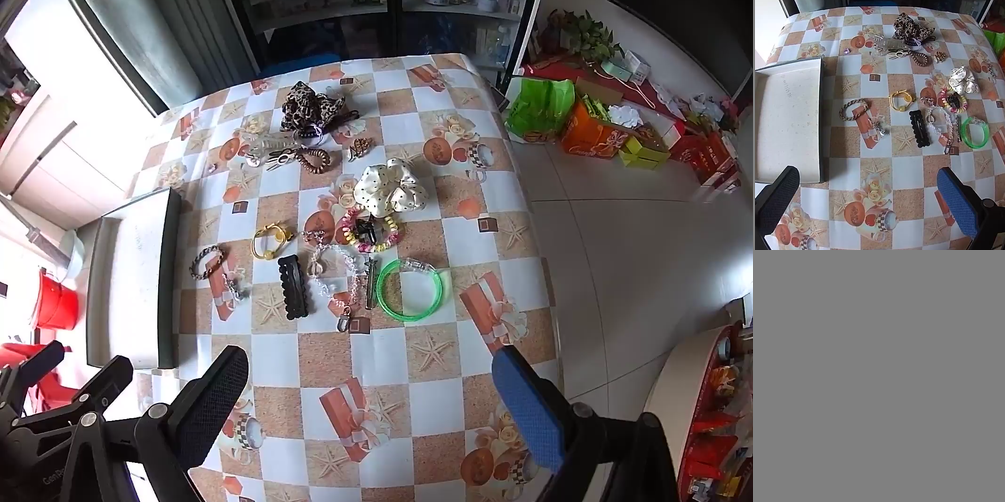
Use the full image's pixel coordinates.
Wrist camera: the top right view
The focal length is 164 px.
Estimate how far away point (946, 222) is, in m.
0.266
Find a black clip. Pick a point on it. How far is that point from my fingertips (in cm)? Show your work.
Where the fingertips would meet: at (867, 162), depth ≈ 13.1 cm
Black clip: at (920, 131), depth ≈ 33.1 cm
Forward = object depth - fingertip depth = 33.1 - 13.1 = 20.0 cm
Right of the fingertips ≈ 11.1 cm
Down from the fingertips ≈ -1.1 cm
Total distance = sqrt(forward^2 + right^2 + down^2) = sqrt(20.0^2 + 11.1^2 + (-1.1)^2) = 22.9 cm
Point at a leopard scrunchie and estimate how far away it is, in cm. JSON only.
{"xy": [912, 27], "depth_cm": 38.4}
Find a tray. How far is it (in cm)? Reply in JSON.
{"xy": [786, 125], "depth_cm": 34.3}
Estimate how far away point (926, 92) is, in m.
0.366
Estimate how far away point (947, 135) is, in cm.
33.0
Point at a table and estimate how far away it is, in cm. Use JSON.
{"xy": [919, 178], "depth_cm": 30.3}
